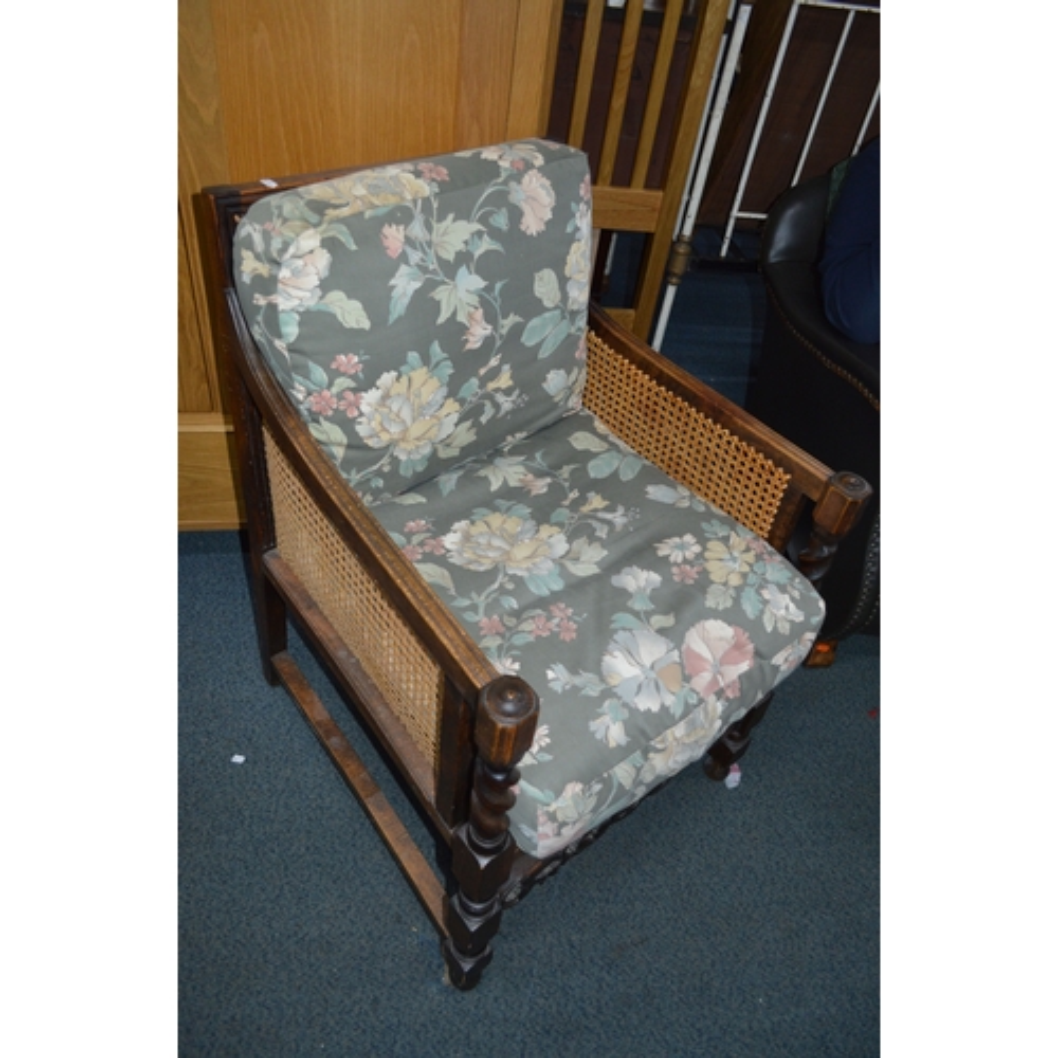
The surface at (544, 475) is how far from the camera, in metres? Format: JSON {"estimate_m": 1.776}
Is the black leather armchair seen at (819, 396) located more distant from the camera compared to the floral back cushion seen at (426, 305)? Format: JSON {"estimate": true}
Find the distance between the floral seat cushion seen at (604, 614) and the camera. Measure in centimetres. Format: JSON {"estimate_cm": 156.3}
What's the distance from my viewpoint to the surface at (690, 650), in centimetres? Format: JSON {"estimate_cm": 154.9}
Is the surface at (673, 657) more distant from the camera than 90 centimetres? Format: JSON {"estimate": true}
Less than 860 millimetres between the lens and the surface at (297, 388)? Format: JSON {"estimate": false}
